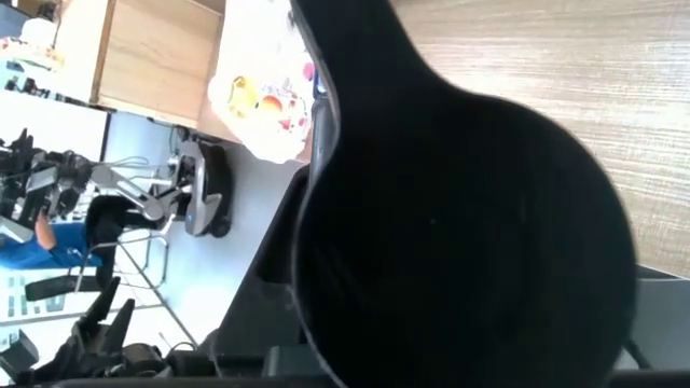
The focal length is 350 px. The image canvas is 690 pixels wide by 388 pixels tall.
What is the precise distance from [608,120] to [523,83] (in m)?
0.10

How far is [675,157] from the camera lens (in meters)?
0.30

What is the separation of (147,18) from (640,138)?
1.01 m

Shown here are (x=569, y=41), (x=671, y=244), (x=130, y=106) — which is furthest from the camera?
(x=130, y=106)

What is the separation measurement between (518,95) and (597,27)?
0.309 feet

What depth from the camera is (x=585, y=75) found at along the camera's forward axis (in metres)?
0.35

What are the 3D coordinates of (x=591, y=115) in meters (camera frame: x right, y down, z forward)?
(0.247, -0.076, 0.347)

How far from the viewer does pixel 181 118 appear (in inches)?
38.11

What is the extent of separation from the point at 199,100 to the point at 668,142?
99.7 centimetres

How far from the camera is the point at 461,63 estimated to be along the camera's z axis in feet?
1.51

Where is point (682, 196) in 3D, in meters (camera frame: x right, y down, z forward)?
(0.287, 0.004, 0.293)

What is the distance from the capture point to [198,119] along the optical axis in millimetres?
1002

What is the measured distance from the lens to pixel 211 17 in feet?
3.12

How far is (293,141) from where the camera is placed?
2.011ft

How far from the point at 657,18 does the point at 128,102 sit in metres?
1.01

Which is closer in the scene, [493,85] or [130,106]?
[493,85]

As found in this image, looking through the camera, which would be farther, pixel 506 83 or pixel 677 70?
pixel 506 83

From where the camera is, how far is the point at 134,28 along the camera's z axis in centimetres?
85.6

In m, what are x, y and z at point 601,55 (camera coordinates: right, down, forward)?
(0.258, -0.137, 0.348)

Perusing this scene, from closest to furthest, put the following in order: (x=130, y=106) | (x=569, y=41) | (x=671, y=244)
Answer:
1. (x=671, y=244)
2. (x=569, y=41)
3. (x=130, y=106)

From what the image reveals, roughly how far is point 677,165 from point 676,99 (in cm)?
5.8

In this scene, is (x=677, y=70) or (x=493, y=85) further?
(x=493, y=85)

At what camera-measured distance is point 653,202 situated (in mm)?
305
